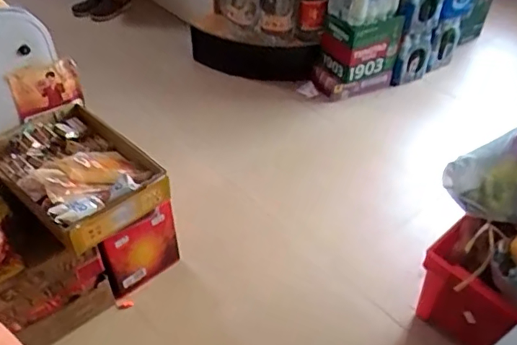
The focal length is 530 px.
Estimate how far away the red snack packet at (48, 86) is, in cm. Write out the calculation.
Opposite edges: (12, 98), (79, 76)
Real span ≈ 20.5 cm
Span in the image = sqrt((79 - 12)^2 + (98 - 76)^2) = 71 px
Distance from the camera = focal length * real span / span in the image = 530 * 20.5 / 71 = 153.0 cm
